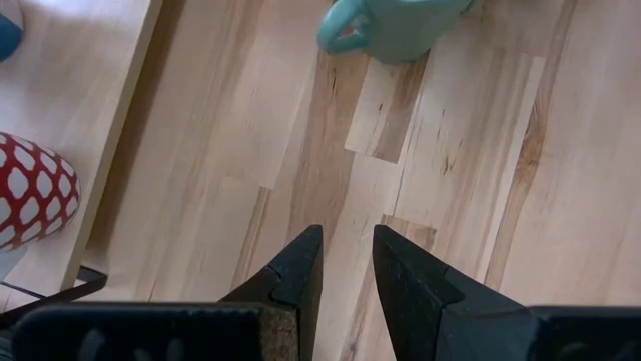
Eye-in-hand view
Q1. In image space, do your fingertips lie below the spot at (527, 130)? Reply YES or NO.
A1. YES.

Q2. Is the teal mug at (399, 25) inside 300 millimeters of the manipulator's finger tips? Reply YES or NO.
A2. YES.

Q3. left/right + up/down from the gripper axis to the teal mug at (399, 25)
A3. Right by 35 millimeters and up by 78 millimeters.

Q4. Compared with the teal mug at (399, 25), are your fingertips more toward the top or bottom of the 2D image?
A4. Bottom.

